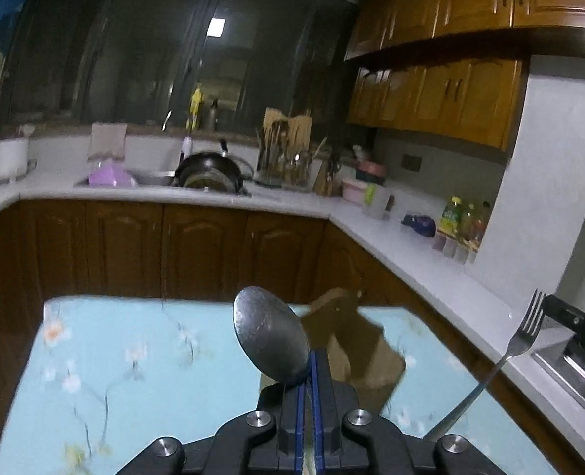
Seen from the camera, the spot at (163, 393) lies at a depth of 0.371 meters.
From the lens, the spot at (204, 110) is about 1.613 meters away.
Looking at the spot at (217, 93) and the spot at (150, 217), what sits nearer the lens is the spot at (150, 217).
Looking through the camera, the spot at (216, 126) is about 1.660 meters away.
Looking through the camera, the spot at (122, 242) is about 1.139 meters away.
The distance from the camera to the spot at (116, 459) is 0.249 meters.
